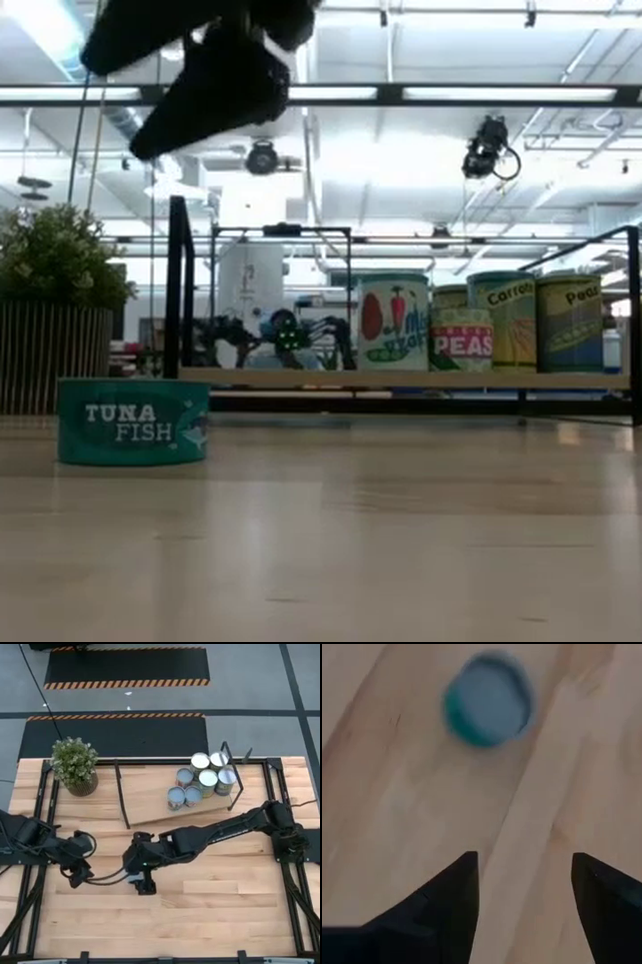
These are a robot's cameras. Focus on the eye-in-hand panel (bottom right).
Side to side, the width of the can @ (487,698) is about 6.3cm.
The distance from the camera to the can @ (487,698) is 23.3cm.
